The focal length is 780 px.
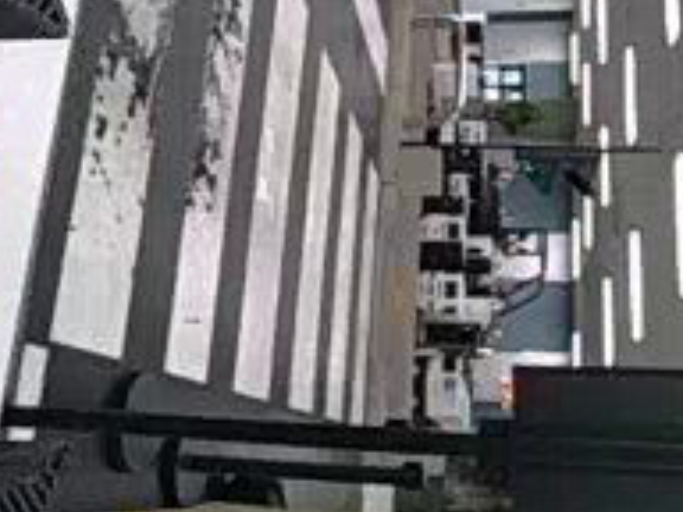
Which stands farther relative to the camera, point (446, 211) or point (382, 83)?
point (446, 211)

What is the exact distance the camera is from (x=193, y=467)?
9.401 ft

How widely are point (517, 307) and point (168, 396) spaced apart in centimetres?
889.2

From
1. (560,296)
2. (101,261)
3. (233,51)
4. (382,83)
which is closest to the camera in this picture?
(101,261)

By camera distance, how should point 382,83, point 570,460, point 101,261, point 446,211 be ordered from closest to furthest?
point 570,460
point 101,261
point 382,83
point 446,211

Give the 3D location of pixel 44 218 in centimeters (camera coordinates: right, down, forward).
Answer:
(-76.0, -9.7, 197.0)

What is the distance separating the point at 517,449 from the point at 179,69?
185.1 cm

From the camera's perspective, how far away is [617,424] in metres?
1.560

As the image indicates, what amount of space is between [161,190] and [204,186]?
1.221ft

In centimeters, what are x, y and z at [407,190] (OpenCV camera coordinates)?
(63.0, -63.9, 744.6)

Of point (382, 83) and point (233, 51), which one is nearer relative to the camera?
point (233, 51)

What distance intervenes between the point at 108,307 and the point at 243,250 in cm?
120.7

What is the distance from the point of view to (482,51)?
10.190m

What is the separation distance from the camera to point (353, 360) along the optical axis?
613.7 cm

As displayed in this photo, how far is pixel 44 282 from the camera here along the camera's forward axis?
1981mm

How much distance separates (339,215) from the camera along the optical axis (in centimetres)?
545.7

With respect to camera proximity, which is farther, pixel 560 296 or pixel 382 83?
pixel 560 296

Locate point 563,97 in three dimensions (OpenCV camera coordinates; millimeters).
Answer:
(2903, -2078, 10045)

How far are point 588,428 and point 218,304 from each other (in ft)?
6.292

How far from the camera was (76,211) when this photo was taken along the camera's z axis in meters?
2.108

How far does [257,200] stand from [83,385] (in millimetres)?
1655

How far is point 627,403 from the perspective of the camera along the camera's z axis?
1593 mm

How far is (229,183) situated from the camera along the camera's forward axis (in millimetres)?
3273
